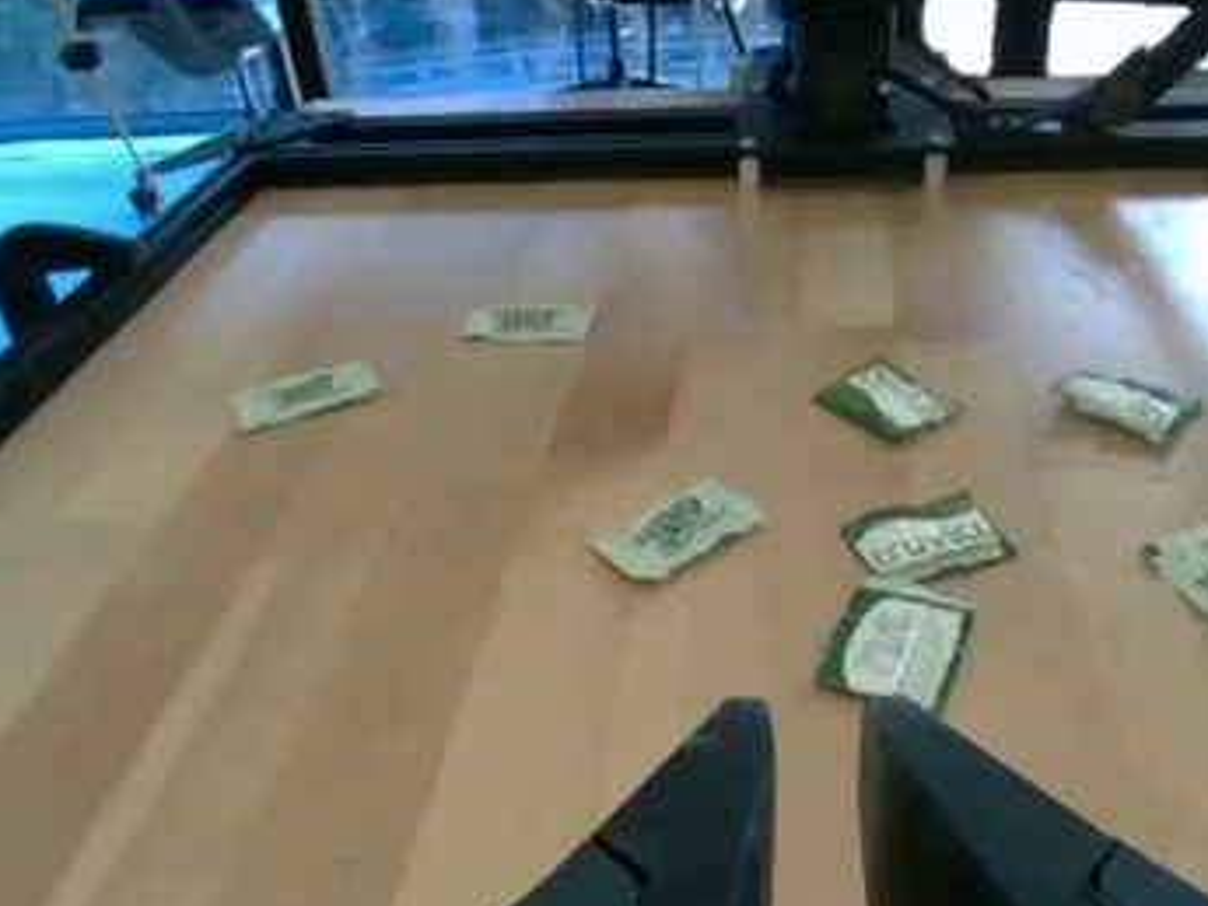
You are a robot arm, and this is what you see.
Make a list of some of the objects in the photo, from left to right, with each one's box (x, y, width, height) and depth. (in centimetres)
green tea bag packet: [231, 364, 151, 70], 49.5 cm
green tea bag packet: [462, 304, 133, 39], 54.4 cm
green tea bag packet: [588, 479, 175, 102], 40.6 cm
green tea bag packet: [816, 581, 157, 129], 35.3 cm
green tea bag packet: [816, 360, 147, 84], 46.5 cm
green tea bag packet: [840, 493, 175, 88], 39.5 cm
green tea bag packet: [1054, 371, 147, 77], 43.4 cm

